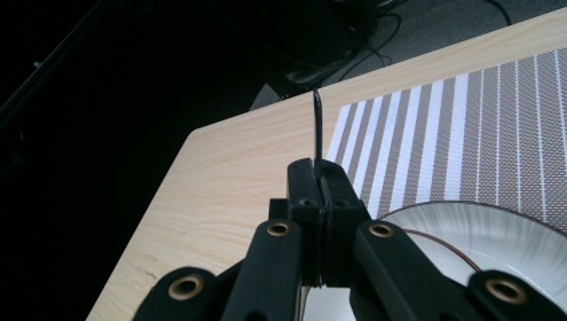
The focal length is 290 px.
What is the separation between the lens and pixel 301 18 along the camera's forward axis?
1389 mm

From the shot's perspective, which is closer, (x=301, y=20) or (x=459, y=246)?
(x=459, y=246)

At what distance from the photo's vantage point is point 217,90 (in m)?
1.47

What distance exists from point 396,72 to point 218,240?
32.8 centimetres

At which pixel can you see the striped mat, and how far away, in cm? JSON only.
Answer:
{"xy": [468, 126], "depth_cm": 25.7}

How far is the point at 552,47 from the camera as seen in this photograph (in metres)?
0.24

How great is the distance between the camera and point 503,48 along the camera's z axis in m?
0.28

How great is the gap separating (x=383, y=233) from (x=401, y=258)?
0.040ft

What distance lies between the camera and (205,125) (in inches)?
56.53

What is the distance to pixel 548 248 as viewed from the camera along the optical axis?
161 millimetres

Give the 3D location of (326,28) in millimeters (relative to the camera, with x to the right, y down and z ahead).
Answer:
(217, -651, 1435)

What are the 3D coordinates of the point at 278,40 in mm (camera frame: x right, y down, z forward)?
(-22, -625, 1516)

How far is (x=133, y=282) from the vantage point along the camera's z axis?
0.53 m

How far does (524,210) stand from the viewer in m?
0.20

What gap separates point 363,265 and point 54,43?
4.405 feet

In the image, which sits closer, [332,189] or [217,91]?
[332,189]

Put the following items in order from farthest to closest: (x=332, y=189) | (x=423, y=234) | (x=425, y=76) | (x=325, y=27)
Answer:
(x=325, y=27) > (x=425, y=76) > (x=423, y=234) > (x=332, y=189)

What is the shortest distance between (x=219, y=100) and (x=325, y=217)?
4.850ft
